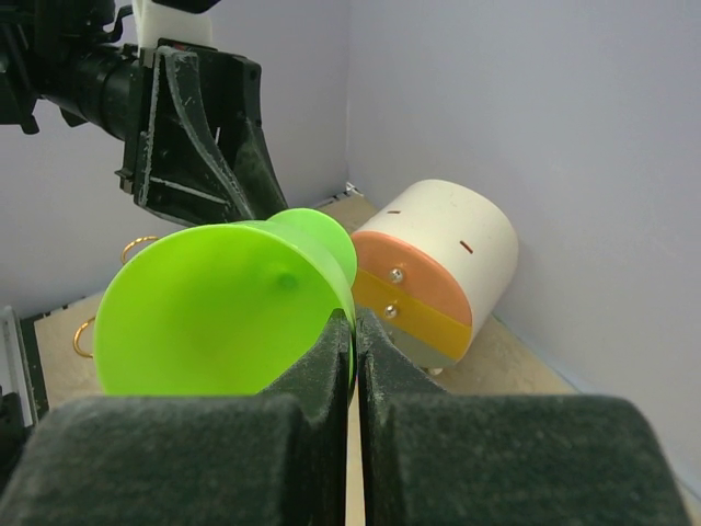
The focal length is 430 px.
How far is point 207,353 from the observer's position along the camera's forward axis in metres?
0.169

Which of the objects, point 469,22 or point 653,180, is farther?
point 469,22

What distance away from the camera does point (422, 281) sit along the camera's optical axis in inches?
22.15

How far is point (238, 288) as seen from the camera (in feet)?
0.558

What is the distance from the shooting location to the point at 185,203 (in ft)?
0.913

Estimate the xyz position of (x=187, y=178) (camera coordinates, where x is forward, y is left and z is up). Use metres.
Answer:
(0.273, 0.108, 0.058)

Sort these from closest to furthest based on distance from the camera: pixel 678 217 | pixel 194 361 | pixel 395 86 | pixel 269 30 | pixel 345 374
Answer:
pixel 345 374 → pixel 194 361 → pixel 678 217 → pixel 269 30 → pixel 395 86

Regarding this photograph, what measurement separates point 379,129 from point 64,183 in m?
0.579

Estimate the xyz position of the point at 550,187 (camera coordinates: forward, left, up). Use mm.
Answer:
(607, -273, 115)

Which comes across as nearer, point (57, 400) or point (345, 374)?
point (345, 374)

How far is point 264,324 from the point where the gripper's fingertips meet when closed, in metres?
0.048

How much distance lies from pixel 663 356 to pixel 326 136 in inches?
29.27

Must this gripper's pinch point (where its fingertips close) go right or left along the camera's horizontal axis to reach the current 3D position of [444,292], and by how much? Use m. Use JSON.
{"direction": "right", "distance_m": 0.111}

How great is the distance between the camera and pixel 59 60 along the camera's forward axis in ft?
0.914

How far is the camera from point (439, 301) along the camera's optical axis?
0.564 m

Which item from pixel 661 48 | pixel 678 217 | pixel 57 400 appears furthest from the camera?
pixel 57 400

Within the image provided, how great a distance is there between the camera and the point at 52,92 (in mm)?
291

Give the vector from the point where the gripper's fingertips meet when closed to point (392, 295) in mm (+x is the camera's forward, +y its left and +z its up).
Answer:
(465, -51, -22)

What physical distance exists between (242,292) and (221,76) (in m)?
0.183

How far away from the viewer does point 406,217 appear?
0.595m

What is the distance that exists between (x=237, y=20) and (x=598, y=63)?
0.546 metres

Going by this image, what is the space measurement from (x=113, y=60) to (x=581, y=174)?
53.4 centimetres

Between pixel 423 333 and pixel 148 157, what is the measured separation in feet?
1.496

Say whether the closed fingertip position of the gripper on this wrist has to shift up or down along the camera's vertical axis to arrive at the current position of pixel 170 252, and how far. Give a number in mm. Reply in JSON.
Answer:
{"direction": "up", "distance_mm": 21}

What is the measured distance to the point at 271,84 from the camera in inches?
31.70

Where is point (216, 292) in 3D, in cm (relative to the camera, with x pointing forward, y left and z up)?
(16.6, 5.5, -0.9)

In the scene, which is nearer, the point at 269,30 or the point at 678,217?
the point at 678,217
